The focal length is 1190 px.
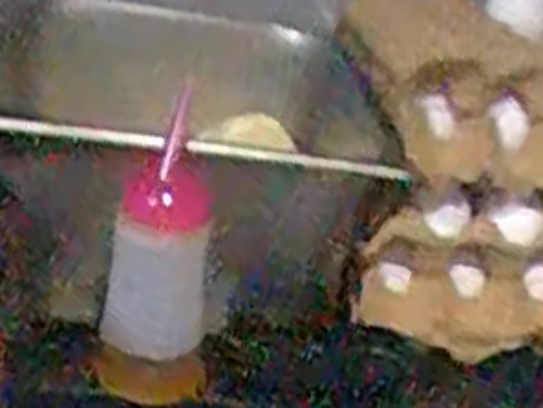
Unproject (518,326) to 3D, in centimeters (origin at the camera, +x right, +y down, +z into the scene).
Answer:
(16.8, 8.3, 80.4)

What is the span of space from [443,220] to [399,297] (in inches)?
3.44

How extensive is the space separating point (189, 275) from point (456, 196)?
17.8 centimetres

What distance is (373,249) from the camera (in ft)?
2.563

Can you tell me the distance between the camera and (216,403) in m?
1.009

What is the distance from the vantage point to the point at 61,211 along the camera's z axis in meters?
0.737

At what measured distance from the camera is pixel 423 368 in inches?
34.04

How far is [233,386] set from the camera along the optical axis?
0.996m

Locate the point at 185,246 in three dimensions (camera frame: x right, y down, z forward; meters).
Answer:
(-0.049, 0.024, 0.672)

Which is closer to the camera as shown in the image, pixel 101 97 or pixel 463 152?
pixel 463 152

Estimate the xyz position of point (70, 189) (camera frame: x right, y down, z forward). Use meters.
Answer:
(-0.122, -0.009, 0.723)

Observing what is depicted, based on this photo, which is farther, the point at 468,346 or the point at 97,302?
the point at 468,346

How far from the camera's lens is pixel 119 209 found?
2.294ft

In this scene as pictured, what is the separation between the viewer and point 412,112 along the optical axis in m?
0.748

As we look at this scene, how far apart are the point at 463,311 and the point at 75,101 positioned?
0.305 metres

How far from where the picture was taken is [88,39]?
83.2cm

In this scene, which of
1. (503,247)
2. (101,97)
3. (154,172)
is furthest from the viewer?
(101,97)

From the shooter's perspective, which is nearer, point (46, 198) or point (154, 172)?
point (154, 172)

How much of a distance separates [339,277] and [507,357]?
128mm

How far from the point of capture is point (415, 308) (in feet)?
2.685

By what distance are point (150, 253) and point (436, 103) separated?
0.192m

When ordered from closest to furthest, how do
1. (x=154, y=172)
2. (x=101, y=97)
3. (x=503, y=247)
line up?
(x=154, y=172) < (x=503, y=247) < (x=101, y=97)

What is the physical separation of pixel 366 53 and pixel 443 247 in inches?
5.66
